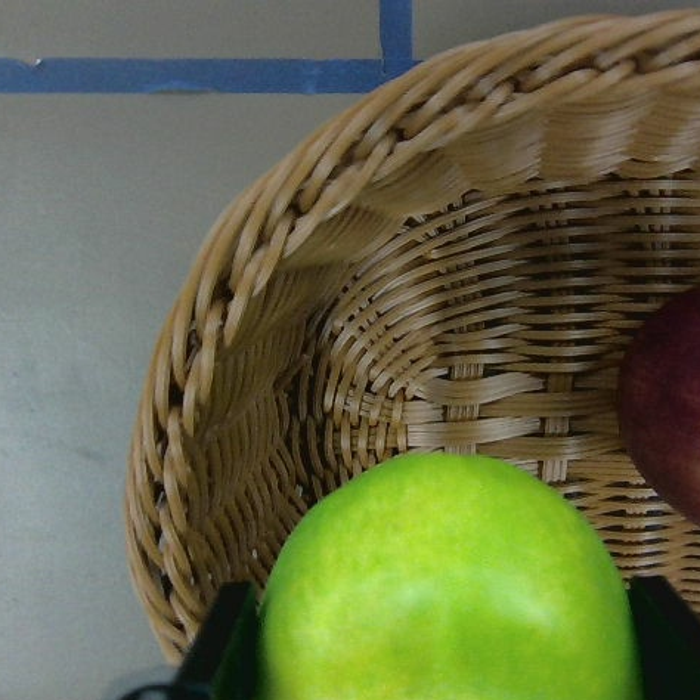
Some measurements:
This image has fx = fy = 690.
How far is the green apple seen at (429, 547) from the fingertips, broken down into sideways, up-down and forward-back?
0 cm to the left, then 2 cm up, then 3 cm back
